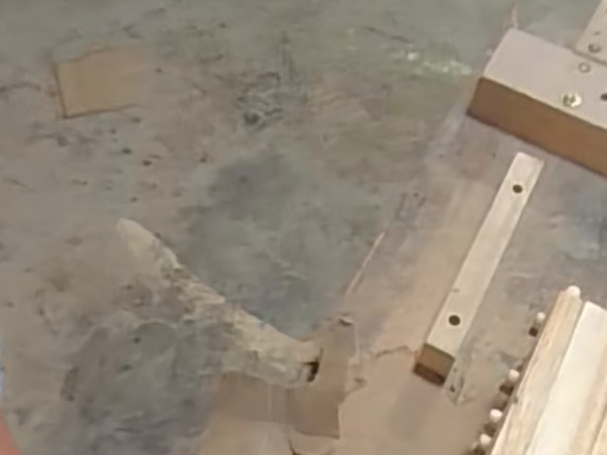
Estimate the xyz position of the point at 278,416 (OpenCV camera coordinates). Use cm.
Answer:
(-2.0, 15.0, 65.5)

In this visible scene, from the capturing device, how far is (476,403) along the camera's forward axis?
2.199 ft

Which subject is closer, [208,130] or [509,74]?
[509,74]

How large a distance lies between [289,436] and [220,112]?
130.2cm

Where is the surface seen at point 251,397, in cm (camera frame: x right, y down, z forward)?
(-4.1, 13.7, 66.3)

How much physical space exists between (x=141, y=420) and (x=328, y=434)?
90.9 cm

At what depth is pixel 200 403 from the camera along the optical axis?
149.9 centimetres

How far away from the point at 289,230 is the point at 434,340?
1063mm

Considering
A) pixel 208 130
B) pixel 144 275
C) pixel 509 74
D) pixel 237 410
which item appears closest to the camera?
pixel 237 410

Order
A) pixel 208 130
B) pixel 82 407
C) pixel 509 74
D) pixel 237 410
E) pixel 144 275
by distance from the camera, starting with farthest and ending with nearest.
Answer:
pixel 208 130 → pixel 144 275 → pixel 82 407 → pixel 509 74 → pixel 237 410

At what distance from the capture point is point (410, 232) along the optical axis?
0.766 m

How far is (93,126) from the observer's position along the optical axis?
69.77 inches

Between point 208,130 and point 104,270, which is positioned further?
point 208,130

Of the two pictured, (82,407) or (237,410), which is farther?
(82,407)

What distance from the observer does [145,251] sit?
5.424ft

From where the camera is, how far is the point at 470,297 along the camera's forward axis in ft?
2.194

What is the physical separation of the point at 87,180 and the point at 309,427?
3.953 ft

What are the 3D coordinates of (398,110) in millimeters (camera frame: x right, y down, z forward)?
(222, -274, 1885)

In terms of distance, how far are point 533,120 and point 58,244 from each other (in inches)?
44.32

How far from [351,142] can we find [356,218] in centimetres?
20.6

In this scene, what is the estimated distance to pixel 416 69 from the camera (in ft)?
6.361

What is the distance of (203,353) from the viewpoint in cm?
153.4

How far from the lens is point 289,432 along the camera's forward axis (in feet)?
2.126
